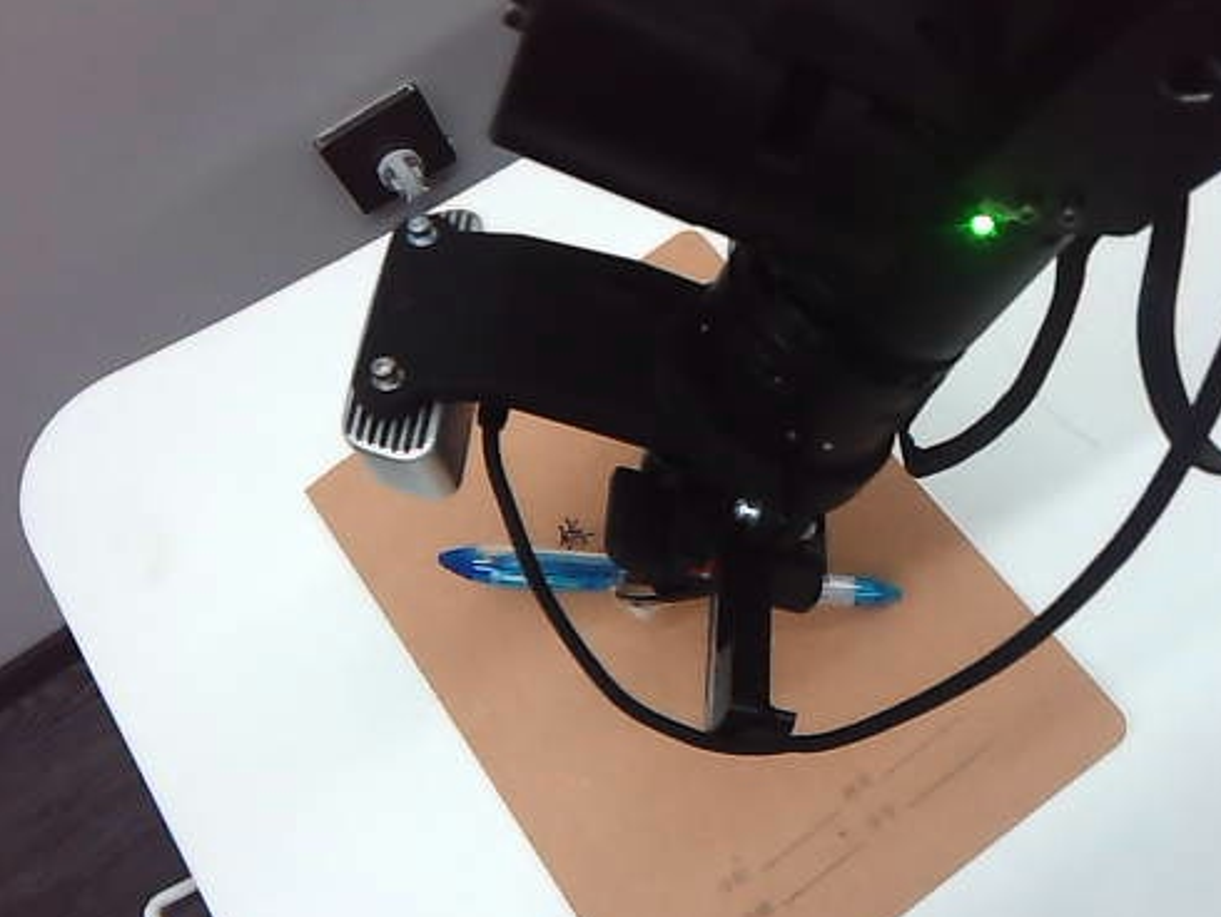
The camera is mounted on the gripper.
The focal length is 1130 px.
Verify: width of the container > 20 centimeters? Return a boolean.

Not in this picture.

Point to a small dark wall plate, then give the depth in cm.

(389,143), 87.9 centimeters

